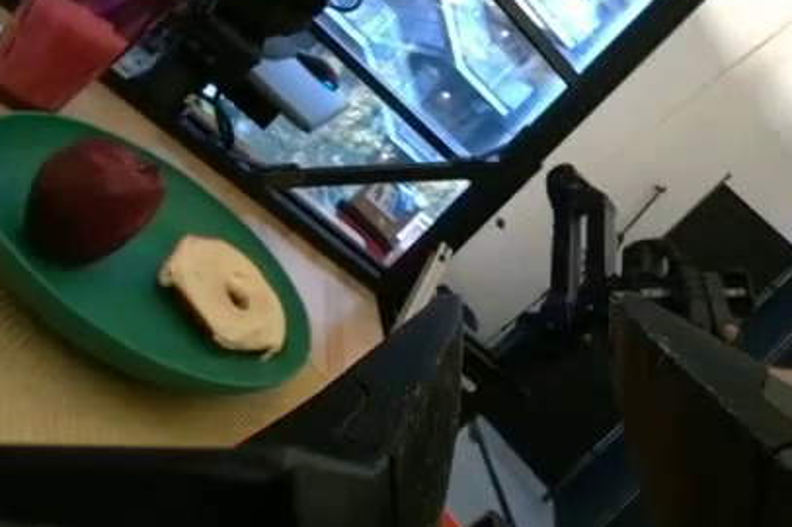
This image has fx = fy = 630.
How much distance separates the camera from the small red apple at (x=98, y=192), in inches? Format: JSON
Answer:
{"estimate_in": 13.8}
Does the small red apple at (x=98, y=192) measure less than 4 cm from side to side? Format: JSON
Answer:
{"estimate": false}
